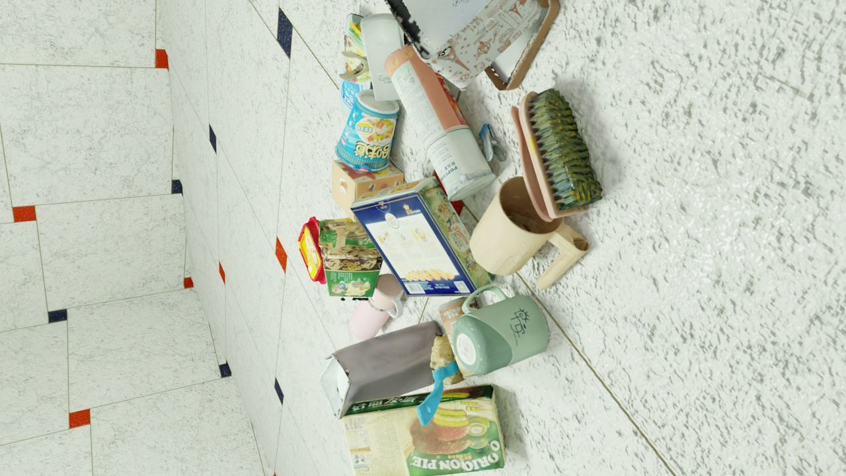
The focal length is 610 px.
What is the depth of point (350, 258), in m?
1.024
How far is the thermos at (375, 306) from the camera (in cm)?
118.0
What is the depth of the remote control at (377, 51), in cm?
90.9
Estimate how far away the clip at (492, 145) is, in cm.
79.9
